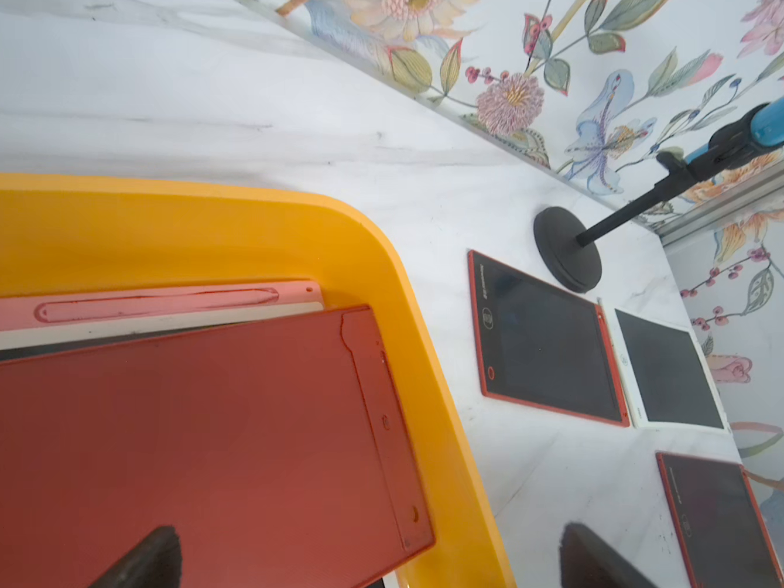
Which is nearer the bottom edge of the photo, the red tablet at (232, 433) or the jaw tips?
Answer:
The jaw tips are nearer the bottom of the photo than the red tablet at (232, 433).
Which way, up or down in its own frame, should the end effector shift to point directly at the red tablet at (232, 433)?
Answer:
It's down.
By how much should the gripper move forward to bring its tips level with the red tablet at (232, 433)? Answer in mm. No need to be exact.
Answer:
90mm along the approach axis.
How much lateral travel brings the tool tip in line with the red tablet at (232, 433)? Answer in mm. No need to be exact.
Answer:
That's 70mm left.
